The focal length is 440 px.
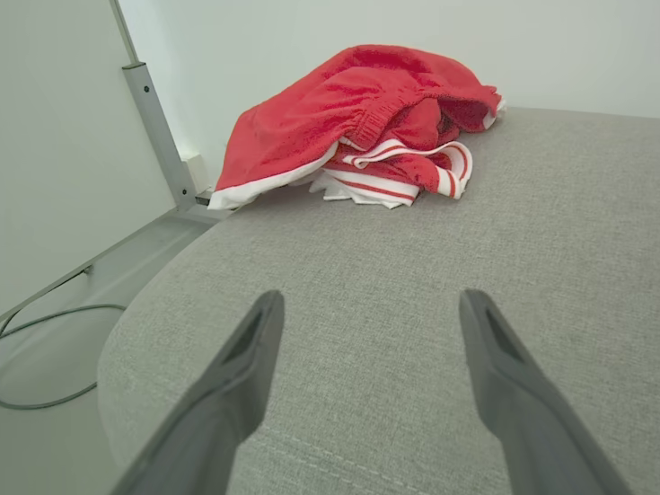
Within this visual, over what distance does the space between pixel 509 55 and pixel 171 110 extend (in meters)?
0.728

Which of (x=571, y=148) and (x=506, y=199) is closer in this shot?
(x=506, y=199)

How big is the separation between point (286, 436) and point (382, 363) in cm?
6.3

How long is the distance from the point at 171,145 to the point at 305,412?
84.0cm

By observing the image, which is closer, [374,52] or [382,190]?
[382,190]

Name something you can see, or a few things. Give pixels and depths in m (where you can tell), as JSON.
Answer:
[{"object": "grey cable", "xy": [36, 363]}, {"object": "metal post", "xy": [156, 132], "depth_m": 0.920}]

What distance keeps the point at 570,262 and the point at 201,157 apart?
94.7 cm

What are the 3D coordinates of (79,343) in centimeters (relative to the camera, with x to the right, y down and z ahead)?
(-46.9, 18.1, 83.7)

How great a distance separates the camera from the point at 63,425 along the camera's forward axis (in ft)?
2.209

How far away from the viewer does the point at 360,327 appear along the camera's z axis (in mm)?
254

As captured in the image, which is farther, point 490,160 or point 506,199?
point 490,160

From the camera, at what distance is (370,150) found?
344mm

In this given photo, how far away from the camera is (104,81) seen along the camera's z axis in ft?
2.774

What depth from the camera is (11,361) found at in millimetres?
815

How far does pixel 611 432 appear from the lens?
0.580 ft

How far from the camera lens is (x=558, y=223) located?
0.287 m

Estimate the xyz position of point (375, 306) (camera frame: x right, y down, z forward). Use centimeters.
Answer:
(2.8, 3.6, 26.3)

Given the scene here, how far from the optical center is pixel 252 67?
89.0 cm
